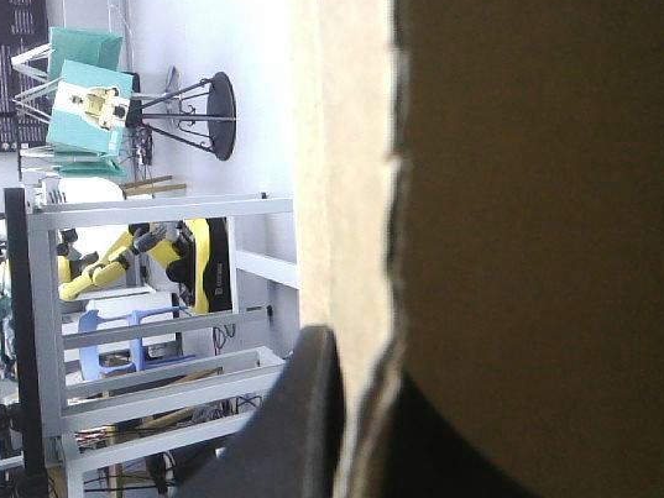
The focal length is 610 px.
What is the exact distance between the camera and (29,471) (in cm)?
153.8

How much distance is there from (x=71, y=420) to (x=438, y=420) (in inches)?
69.82

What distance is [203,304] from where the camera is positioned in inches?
115.58

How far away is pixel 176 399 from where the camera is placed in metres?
1.83

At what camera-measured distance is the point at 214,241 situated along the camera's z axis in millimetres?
2919

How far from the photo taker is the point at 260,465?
7.4cm

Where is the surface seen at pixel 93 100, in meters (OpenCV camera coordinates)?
(-1.165, -0.728, 2.979)

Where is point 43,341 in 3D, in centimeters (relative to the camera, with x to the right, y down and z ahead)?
(-73.9, 23.7, 161.1)

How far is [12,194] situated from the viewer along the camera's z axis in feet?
5.06

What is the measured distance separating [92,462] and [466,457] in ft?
5.73

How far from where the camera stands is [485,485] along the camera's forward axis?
6.8 cm

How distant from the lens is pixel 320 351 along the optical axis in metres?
0.10

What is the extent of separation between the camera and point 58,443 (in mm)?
1616

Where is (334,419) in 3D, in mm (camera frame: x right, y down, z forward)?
(0, 26, 94)
